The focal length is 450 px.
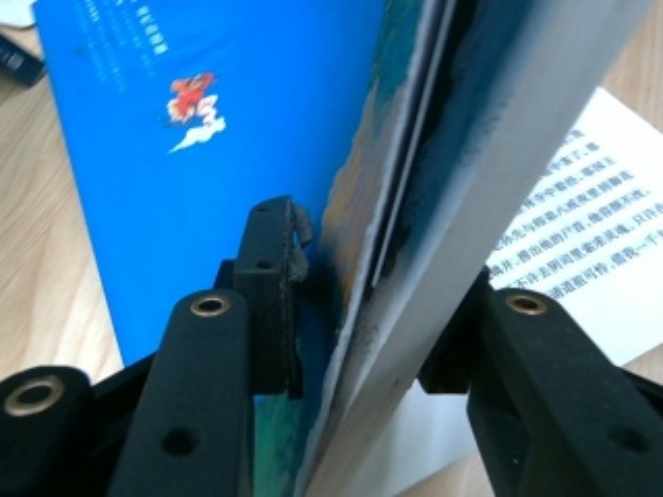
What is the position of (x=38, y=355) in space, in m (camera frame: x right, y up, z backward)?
(-0.101, -0.037, -0.149)

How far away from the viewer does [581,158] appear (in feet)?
0.542

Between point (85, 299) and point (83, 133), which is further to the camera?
point (83, 133)

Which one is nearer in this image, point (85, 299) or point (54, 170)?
point (85, 299)

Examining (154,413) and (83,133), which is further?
(83,133)

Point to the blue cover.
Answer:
[183, 133]

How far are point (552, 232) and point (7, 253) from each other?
0.202m

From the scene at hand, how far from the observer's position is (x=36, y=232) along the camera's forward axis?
174mm

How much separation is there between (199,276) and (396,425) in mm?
80

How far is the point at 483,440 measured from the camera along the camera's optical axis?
77mm

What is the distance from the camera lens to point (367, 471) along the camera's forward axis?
0.124 m

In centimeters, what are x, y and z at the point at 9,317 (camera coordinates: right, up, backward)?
(-11.7, -2.5, -15.7)

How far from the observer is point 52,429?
5.1 cm

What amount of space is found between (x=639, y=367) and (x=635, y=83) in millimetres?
114

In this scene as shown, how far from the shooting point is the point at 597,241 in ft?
0.491

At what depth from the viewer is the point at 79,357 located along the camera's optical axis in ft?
0.482

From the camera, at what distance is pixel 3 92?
218 millimetres
